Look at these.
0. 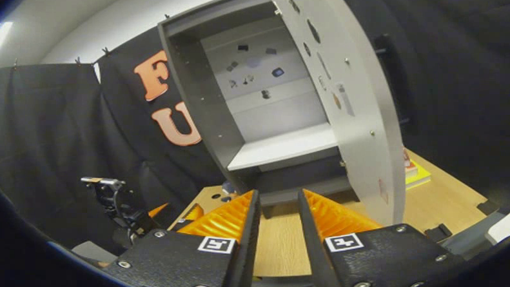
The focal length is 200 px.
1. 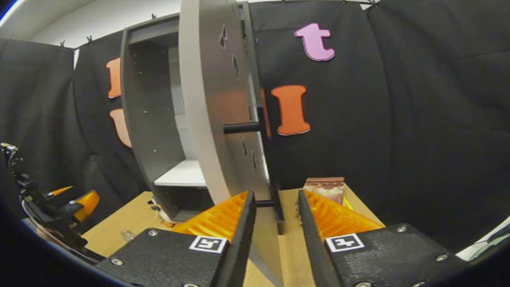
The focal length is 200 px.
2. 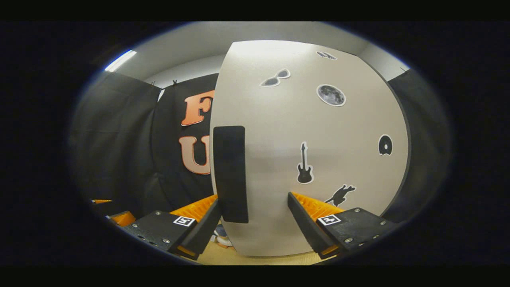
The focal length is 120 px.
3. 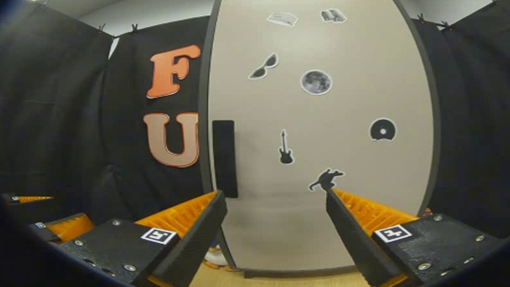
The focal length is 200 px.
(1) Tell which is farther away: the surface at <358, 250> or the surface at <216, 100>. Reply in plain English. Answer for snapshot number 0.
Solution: The surface at <216, 100> is the more distant one.
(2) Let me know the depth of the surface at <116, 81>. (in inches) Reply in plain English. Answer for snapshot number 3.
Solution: That's 33.8 in.
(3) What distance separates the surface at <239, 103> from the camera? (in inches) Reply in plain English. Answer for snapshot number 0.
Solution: Close to 35.0 in.
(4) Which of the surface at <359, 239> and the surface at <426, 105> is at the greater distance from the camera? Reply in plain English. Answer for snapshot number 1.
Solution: The surface at <426, 105> is further away.
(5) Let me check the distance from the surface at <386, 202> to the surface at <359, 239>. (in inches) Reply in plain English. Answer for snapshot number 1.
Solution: Around 52.1 in.
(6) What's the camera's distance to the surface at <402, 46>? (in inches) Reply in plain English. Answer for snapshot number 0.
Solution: The depth is 27.3 in.
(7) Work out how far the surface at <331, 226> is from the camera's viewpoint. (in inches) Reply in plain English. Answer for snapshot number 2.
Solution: Depth: 2.1 in.
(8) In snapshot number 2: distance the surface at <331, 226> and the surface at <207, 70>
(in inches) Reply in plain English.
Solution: Close to 53.7 in.
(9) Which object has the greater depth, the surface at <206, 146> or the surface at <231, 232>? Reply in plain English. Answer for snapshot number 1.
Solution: The surface at <206, 146> is further away.
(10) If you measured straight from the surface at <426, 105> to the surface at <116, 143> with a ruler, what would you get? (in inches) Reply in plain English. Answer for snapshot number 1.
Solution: 73.0 in
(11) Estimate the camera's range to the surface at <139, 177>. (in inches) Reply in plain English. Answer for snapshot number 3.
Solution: The depth is 40.2 in.
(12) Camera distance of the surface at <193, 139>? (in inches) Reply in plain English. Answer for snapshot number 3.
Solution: About 38.7 in from the camera.
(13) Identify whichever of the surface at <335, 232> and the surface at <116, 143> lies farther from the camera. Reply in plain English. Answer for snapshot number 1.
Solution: The surface at <116, 143> is further away.
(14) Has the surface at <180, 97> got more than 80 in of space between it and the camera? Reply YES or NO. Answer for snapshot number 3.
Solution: NO.
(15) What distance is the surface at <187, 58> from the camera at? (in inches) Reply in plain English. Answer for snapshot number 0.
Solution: Depth: 23.4 in.
